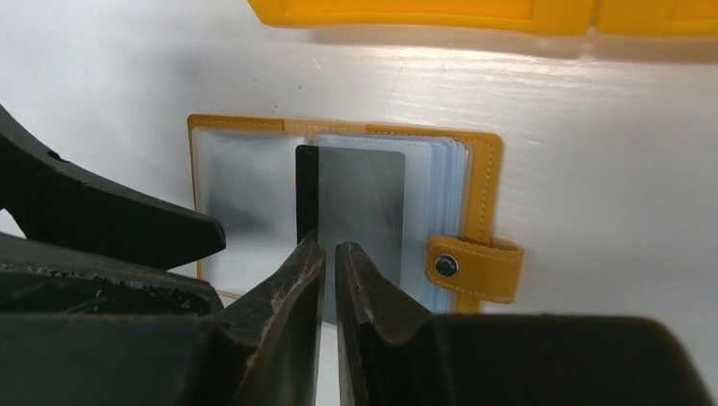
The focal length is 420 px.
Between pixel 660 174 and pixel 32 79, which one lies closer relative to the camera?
pixel 660 174

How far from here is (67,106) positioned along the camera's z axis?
0.285m

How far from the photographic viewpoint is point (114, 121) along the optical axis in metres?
0.265

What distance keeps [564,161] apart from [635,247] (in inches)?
1.55

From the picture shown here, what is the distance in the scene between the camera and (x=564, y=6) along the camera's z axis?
0.383 ft

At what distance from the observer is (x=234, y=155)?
227 mm

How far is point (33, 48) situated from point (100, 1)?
8.9 centimetres

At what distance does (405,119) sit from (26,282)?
14.6 cm

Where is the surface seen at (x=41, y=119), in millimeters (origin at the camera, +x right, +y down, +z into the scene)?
(-244, -64, 302)

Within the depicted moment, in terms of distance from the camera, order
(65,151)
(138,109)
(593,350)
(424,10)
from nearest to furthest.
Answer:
(593,350), (424,10), (138,109), (65,151)

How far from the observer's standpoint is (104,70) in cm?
26.0

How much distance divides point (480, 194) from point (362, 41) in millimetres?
83

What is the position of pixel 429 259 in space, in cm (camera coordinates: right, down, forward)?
(2.9, 2.3, 17.3)

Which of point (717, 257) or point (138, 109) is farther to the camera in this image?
point (138, 109)

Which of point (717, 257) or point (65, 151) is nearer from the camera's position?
point (717, 257)

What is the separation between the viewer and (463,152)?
0.565ft

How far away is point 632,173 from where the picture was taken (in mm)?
151

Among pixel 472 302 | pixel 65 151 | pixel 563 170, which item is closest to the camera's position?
pixel 563 170

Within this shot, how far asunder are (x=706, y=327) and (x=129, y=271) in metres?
0.194

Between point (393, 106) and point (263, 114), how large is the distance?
71mm

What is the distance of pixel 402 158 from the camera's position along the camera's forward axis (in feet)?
0.587

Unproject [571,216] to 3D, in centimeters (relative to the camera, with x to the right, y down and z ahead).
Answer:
(8.0, 0.5, 16.1)

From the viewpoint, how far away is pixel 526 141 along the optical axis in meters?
0.163
